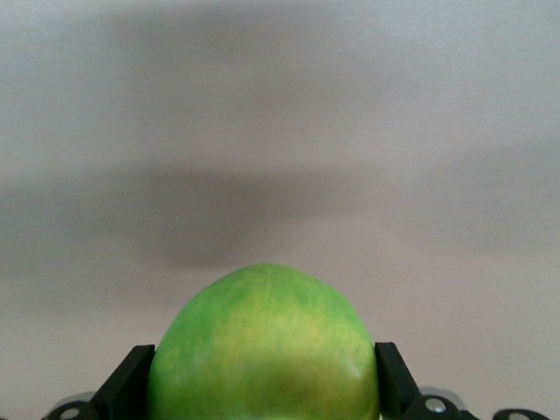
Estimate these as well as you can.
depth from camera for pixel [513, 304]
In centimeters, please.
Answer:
That's 32.4 centimeters.
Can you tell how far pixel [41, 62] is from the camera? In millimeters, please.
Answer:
Looks like 263 millimeters.
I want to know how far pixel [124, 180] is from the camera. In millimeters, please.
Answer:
The depth is 299 millimeters.
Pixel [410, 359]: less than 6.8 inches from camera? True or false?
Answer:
False.
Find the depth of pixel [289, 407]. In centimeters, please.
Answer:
The camera is 11.8 centimeters from pixel [289, 407].
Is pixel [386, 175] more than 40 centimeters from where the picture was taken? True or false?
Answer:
False.
